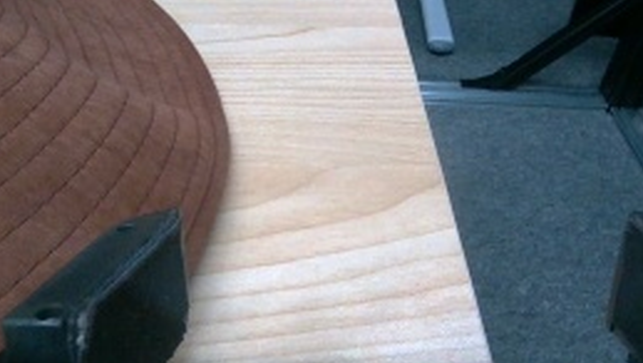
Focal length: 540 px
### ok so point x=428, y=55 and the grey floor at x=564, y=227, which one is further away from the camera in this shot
The more distant is point x=428, y=55.

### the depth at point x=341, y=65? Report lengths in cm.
The depth is 23.1 cm.

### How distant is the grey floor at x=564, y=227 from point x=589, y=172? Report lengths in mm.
~183 mm

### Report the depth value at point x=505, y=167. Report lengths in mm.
It's roughly 1100 mm from the lens.

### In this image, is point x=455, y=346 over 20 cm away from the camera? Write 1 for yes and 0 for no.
0

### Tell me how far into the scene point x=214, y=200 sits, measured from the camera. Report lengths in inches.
Close to 6.4 in.

